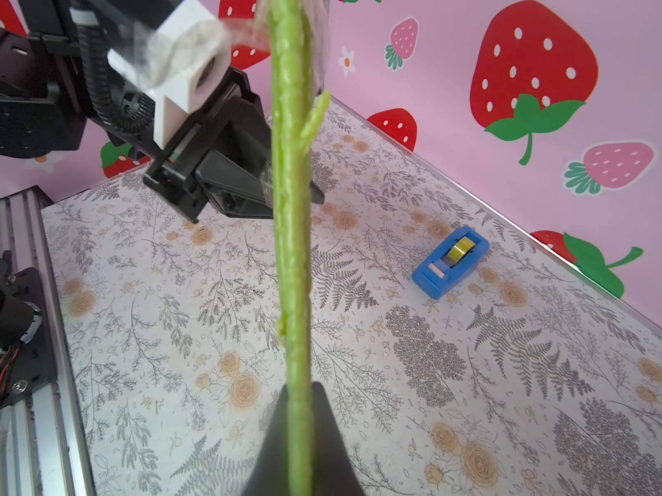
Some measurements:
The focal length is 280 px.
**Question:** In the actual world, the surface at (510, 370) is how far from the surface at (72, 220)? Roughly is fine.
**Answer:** Approximately 768mm.

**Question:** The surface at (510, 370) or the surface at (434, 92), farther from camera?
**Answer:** The surface at (434, 92).

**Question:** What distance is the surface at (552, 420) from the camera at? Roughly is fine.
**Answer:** Approximately 382mm.

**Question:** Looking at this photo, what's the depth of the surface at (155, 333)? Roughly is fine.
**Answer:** Approximately 386mm.

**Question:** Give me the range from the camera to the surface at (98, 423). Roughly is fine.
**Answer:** Approximately 320mm.

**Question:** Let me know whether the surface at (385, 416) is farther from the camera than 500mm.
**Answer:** No.

